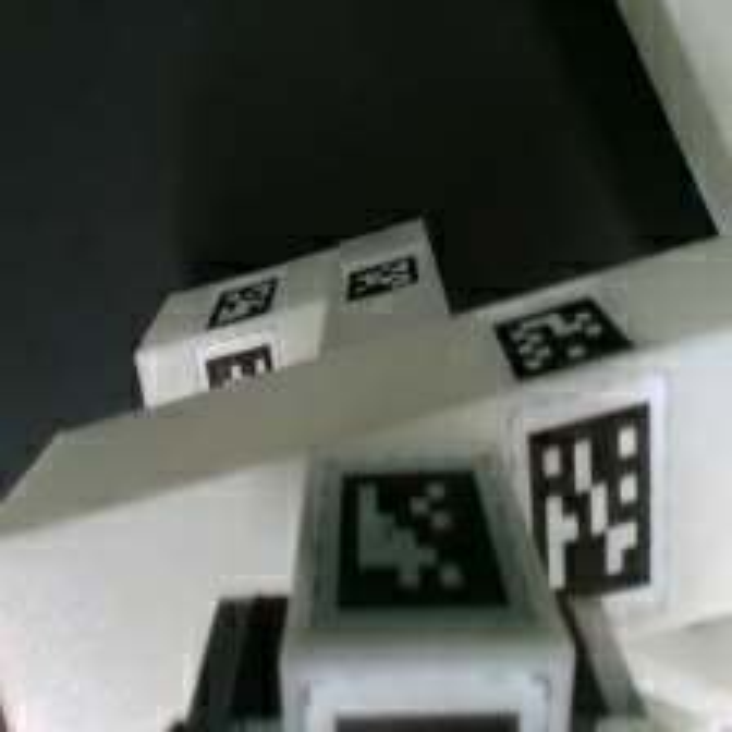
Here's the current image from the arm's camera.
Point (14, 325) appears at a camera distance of 180mm.
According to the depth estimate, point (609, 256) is 170mm from the camera.
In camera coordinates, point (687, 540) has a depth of 91mm.
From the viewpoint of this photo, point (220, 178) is 168mm away.
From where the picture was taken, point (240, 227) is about 171mm away.
